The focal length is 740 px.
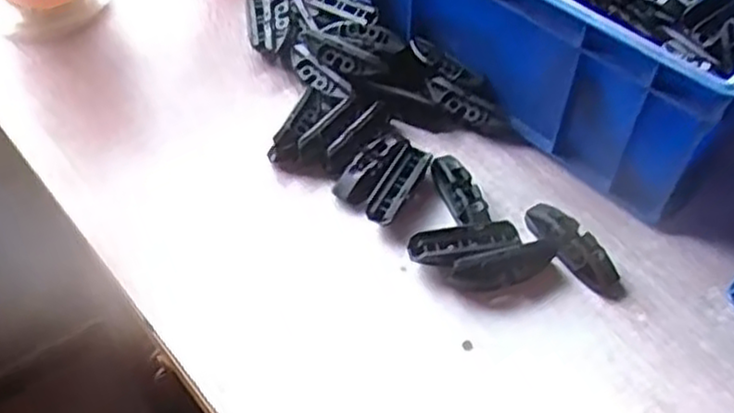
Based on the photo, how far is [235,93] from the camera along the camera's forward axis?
1.933ft

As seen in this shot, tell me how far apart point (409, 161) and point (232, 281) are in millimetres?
152

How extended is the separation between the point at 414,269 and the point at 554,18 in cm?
18.1

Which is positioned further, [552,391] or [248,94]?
[248,94]

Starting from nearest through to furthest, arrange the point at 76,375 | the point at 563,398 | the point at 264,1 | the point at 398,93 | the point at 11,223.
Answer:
the point at 563,398
the point at 398,93
the point at 264,1
the point at 11,223
the point at 76,375

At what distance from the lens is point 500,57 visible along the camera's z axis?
53.5 centimetres

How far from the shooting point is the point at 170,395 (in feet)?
3.81

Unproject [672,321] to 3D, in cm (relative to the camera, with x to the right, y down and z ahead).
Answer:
(18.8, 7.1, 45.4)

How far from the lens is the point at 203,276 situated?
1.787ft

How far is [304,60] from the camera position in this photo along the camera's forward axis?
1.873 feet

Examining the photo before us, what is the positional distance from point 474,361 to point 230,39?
13.36 inches

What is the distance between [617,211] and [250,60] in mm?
308

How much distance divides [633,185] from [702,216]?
58 mm

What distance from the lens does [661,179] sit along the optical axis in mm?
479

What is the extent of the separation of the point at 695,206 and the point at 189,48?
0.41m

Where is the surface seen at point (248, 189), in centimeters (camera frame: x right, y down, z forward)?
(-8.8, -1.3, 54.7)

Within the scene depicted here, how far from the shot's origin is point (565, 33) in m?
0.46

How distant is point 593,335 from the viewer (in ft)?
1.47

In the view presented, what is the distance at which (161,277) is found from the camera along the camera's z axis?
552 mm

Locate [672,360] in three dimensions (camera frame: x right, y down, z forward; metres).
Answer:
(0.181, 0.092, 0.439)

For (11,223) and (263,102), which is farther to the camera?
(11,223)

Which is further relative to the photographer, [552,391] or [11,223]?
[11,223]

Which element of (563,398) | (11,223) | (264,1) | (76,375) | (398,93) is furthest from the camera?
(76,375)
